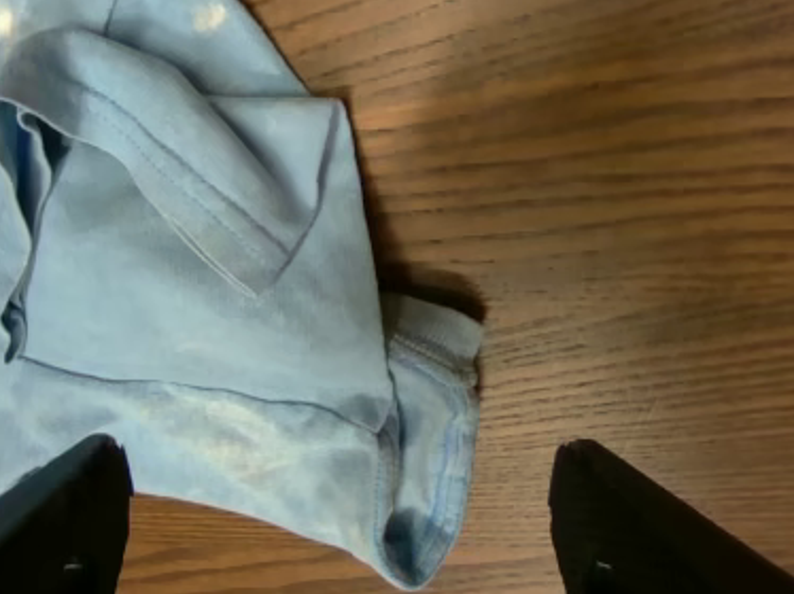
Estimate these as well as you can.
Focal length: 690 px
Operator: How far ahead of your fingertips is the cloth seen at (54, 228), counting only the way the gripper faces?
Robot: 110 millimetres
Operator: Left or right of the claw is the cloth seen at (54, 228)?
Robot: left
